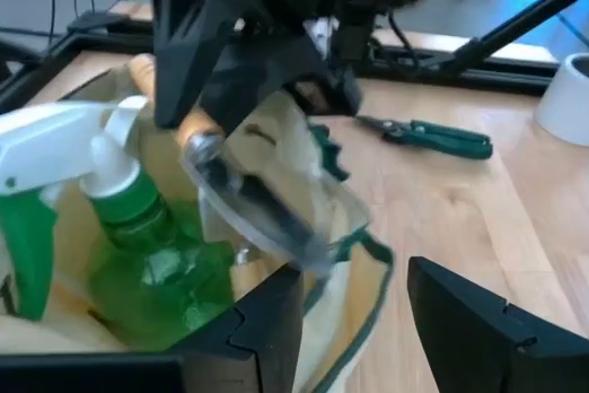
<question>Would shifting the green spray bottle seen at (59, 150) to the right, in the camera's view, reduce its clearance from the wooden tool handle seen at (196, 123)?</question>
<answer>yes</answer>
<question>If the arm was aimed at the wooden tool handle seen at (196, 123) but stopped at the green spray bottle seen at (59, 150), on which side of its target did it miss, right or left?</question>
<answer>left</answer>
